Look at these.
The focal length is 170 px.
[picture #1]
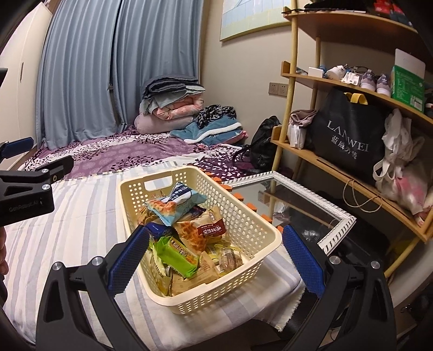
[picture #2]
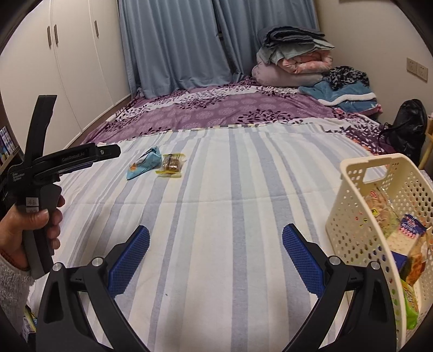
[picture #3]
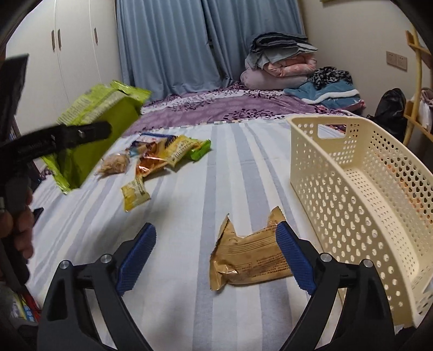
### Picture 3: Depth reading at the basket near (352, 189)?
95 millimetres

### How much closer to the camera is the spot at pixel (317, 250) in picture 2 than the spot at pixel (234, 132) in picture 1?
1213 millimetres

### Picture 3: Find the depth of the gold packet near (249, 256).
141 millimetres

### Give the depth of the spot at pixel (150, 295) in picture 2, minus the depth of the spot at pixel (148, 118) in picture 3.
-836 millimetres

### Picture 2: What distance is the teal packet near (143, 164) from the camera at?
382 millimetres

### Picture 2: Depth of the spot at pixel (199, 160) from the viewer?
387 millimetres

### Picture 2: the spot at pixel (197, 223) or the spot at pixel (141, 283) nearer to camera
The spot at pixel (141, 283)

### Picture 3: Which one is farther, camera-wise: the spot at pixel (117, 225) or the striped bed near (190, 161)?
The striped bed near (190, 161)

